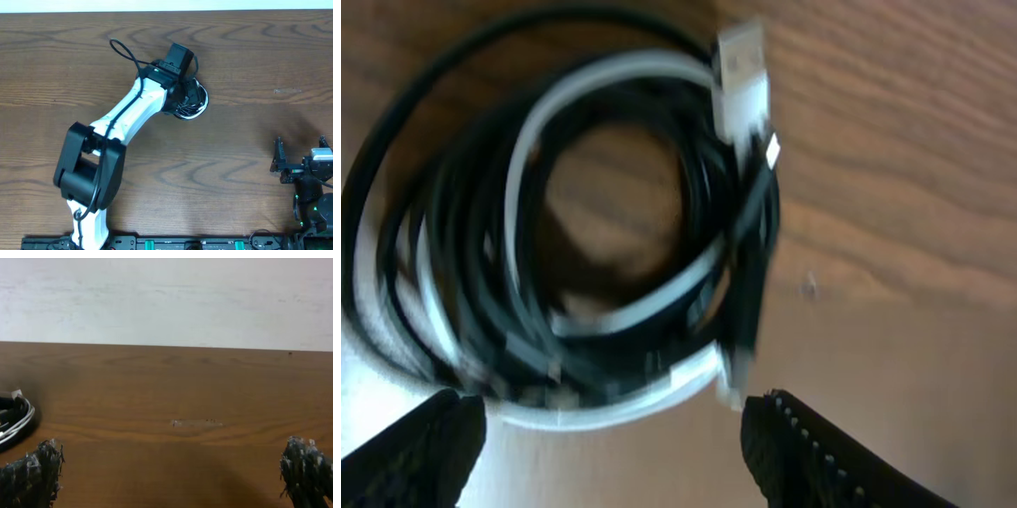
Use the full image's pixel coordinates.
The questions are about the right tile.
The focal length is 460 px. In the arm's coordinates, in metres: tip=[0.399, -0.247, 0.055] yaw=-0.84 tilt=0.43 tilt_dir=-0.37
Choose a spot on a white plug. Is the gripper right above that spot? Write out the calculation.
White plug: at (740, 64)
Going straight down, the gripper lands at: (561, 341)
Offset right in the picture ≈ 0.041 m
Offset up in the picture ≈ 0.073 m
Picture right, in the arm's axes = (cos(yaw), sin(yaw)) = (cos(-0.84), sin(-0.84)) = (0.667, -0.745)
Picture up, in the arm's axes = (-sin(yaw), cos(yaw)) = (0.745, 0.667)
Move = offset right * picture right + offset up * picture up = 0.041 * (0.667, -0.745) + 0.073 * (0.745, 0.667) = (0.082, 0.018) m
New position = tip + move = (0.399, -0.247) + (0.082, 0.018) = (0.481, -0.229) m
Distance to move = sqrt(0.082^2 + 0.018^2) = 0.084 m
Lined up (within 0.02 m)? 0.084 >= 0.02, so no
